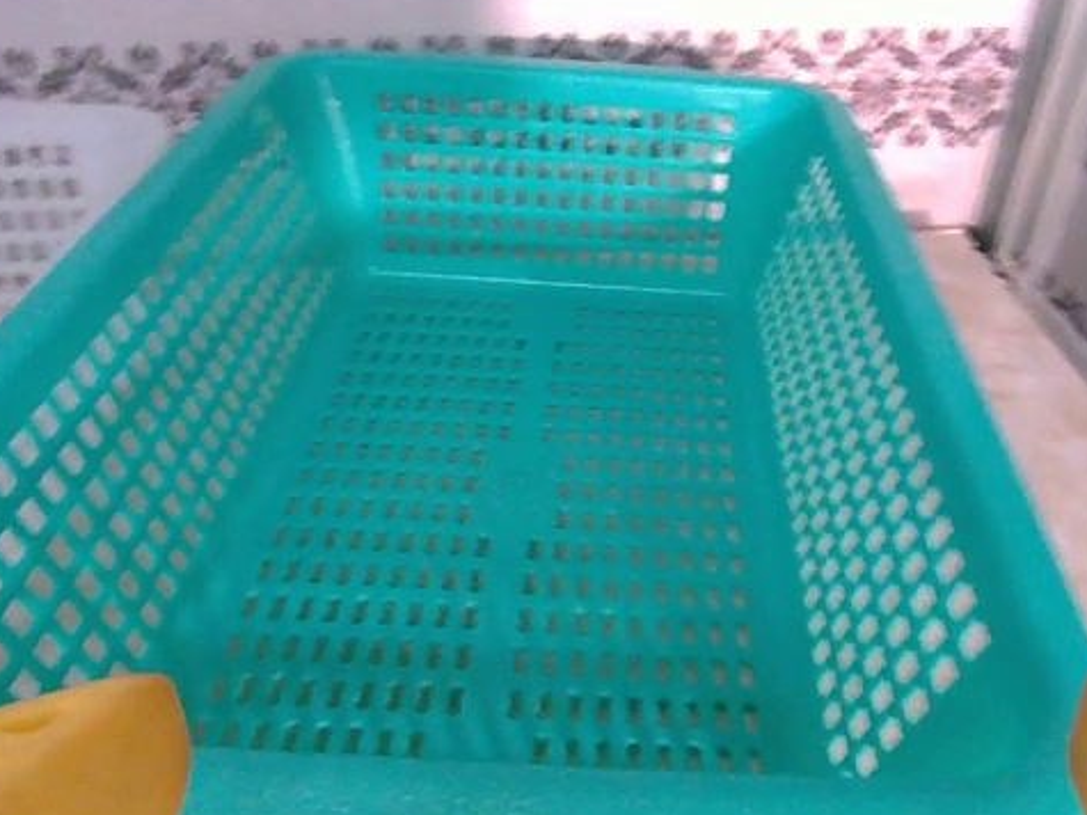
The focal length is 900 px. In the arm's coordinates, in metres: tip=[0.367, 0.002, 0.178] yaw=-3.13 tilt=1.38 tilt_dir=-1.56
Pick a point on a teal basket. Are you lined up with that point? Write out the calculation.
Teal basket: pixel (511, 426)
Where the gripper would land if lowered vertically: below the picture
Error right in the picture ≈ -0.046 m
Error up in the picture ≈ 0.235 m
Picture right, in the arm's axes = (cos(yaw), sin(yaw)) = (cos(-3.13), sin(-3.13)) = (-1.000, -0.012)
Picture up, in the arm's axes = (-sin(yaw), cos(yaw)) = (0.012, -1.000)
Move = error right · picture right + error up · picture up = -0.046 · (-1.000, -0.012) + 0.235 · (0.012, -1.000) = (0.049, -0.234) m
Goal = tip + move = (0.367, 0.002) + (0.049, -0.234) = (0.416, -0.232) m
Length of the move = √(0.049² + (-0.234)²) = 0.239 m
Lined up (within 0.02 m)? 0.239 ≥ 0.02, so no
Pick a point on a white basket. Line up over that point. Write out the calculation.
White basket: pixel (1, 184)
Where the gripper would land if lowered vertically: below the picture
Error right in the picture ≈ -0.283 m
Error up in the picture ≈ 0.327 m
Picture right, in the arm's axes = (cos(yaw), sin(yaw)) = (cos(-3.13), sin(-3.13)) = (-1.000, -0.012)
Picture up, in the arm's axes = (-sin(yaw), cos(yaw)) = (0.012, -1.000)
Move = error right · picture right + error up · picture up = -0.283 · (-1.000, -0.012) + 0.327 · (0.012, -1.000) = (0.287, -0.324) m
Goal = tip + move = (0.367, 0.002) + (0.287, -0.324) = (0.654, -0.322) m
Length of the move = √(0.287² + (-0.324)²) = 0.433 m
Lined up to begin with (within 0.02 m)? 0.433 ≥ 0.02, so no
